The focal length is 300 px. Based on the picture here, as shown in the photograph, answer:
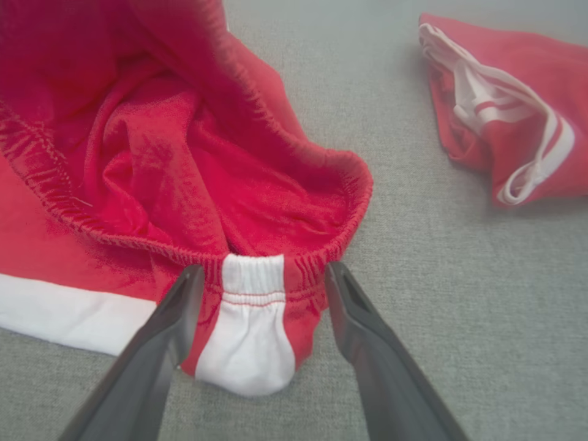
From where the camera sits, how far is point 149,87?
0.433ft

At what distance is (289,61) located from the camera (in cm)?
23.0

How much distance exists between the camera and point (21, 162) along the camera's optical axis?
4.21 inches

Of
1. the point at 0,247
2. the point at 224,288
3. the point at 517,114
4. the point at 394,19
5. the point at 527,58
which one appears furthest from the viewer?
the point at 394,19

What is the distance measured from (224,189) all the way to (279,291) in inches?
2.41

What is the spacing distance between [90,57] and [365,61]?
187mm

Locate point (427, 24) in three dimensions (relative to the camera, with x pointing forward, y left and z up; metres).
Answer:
(0.216, -0.087, 0.128)

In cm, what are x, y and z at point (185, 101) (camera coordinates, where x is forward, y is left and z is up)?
(12.8, 4.6, 5.0)

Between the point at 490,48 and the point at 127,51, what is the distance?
0.21 meters

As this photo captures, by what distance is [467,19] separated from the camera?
32.8cm

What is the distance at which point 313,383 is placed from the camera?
0.378 ft

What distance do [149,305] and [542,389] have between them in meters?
0.16

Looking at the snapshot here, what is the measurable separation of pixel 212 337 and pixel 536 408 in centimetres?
13.0

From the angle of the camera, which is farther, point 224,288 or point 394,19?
point 394,19

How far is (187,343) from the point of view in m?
0.08

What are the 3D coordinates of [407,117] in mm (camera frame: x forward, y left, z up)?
(201, -69, 63)

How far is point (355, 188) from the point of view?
0.457 feet

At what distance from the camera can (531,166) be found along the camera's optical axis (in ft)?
0.45

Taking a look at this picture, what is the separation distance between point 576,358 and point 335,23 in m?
0.29

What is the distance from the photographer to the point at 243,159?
141mm

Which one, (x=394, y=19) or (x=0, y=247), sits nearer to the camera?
(x=0, y=247)

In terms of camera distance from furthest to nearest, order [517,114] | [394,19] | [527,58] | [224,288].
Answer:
[394,19]
[527,58]
[517,114]
[224,288]

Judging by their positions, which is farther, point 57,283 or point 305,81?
point 305,81
